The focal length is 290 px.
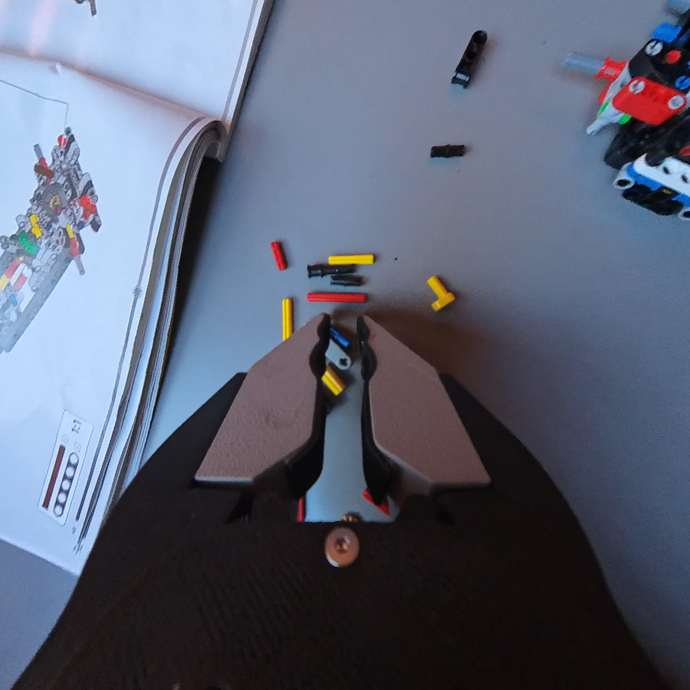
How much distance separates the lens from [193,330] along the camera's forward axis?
0.164 m

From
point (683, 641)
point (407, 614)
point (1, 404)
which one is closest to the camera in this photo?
point (407, 614)

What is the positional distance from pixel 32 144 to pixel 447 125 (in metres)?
0.220

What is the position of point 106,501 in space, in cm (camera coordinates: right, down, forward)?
(-13.2, 8.7, 16.1)

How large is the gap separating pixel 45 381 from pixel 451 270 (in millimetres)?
233

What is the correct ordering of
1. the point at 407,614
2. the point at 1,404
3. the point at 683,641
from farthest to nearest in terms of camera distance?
the point at 1,404
the point at 683,641
the point at 407,614

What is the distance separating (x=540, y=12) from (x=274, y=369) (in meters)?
0.218

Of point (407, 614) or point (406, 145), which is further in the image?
point (406, 145)

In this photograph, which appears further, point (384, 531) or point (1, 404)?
point (1, 404)

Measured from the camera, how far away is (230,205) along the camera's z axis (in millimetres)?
162

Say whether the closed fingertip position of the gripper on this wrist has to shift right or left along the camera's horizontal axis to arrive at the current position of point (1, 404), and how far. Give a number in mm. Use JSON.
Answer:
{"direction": "left", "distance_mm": 200}

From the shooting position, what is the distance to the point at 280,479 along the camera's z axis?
0.066 meters

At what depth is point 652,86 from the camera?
11.5cm

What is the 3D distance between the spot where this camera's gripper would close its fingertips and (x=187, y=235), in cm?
10.1

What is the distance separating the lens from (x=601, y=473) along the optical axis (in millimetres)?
144

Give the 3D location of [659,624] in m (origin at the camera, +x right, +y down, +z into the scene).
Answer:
(0.153, 0.136, 0.141)

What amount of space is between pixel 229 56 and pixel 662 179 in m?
0.218

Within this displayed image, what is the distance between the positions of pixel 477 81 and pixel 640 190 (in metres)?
0.095

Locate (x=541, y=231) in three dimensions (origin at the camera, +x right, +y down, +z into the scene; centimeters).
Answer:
(9.9, -5.7, 14.6)

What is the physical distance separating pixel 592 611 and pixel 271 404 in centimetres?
7.5

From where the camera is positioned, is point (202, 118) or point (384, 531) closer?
point (384, 531)

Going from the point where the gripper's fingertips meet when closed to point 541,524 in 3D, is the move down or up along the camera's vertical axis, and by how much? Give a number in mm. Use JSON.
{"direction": "down", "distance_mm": 50}

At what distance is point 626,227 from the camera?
0.465ft

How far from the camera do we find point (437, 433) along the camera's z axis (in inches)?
2.93

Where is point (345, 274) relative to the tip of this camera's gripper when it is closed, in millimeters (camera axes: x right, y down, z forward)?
(1, -23, 3)

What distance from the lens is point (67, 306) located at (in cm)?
15.7

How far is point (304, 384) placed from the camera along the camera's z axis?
90 mm
